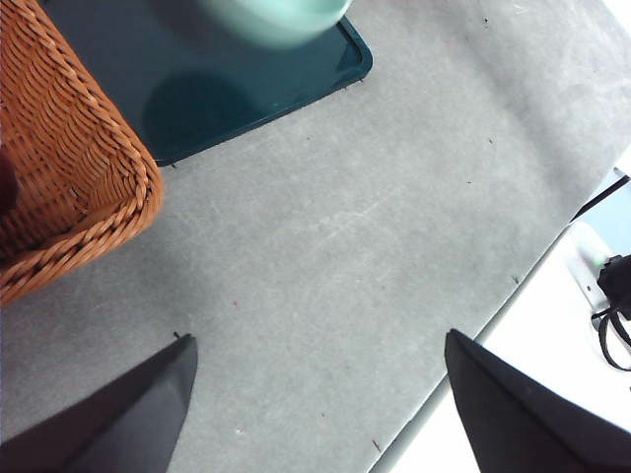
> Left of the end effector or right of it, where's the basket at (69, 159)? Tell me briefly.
Left, no doubt.
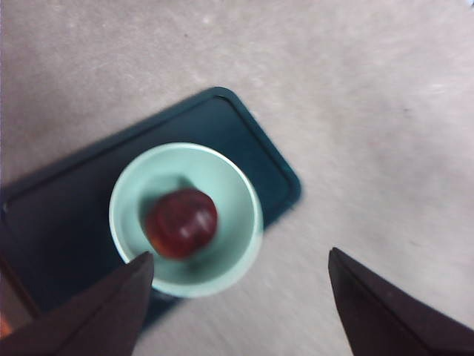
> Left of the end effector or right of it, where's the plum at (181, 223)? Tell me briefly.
Left, no doubt.
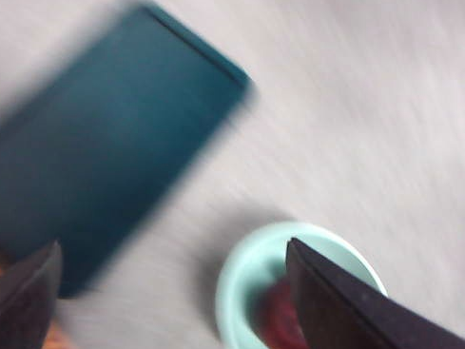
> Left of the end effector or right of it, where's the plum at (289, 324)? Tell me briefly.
Right, no doubt.
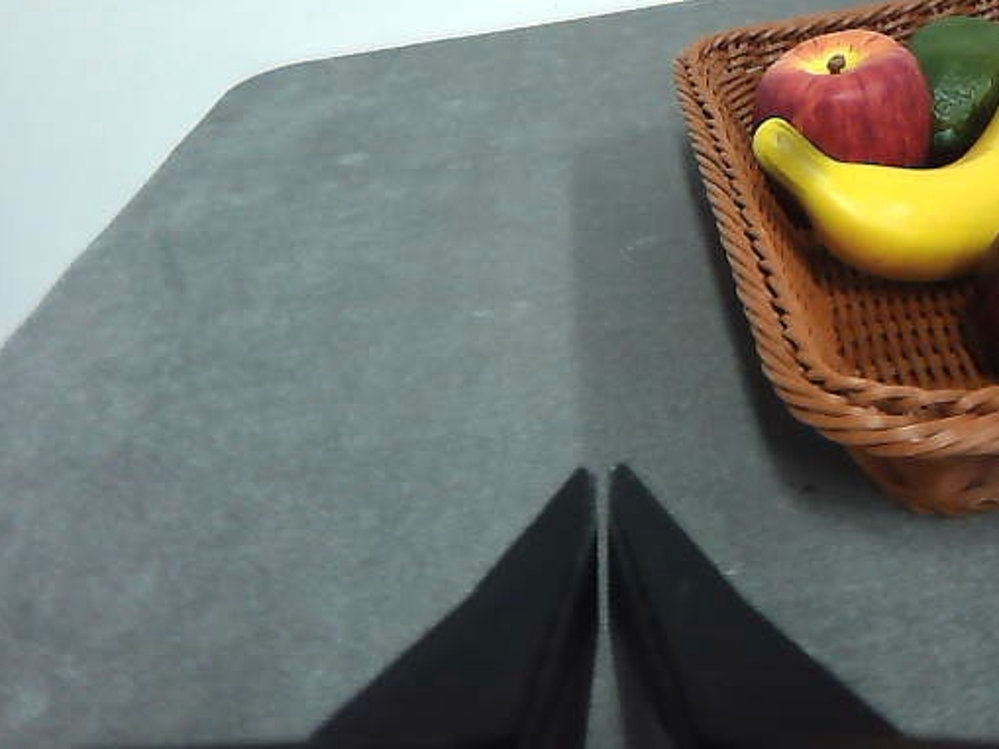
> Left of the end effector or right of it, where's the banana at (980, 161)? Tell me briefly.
Right, no doubt.
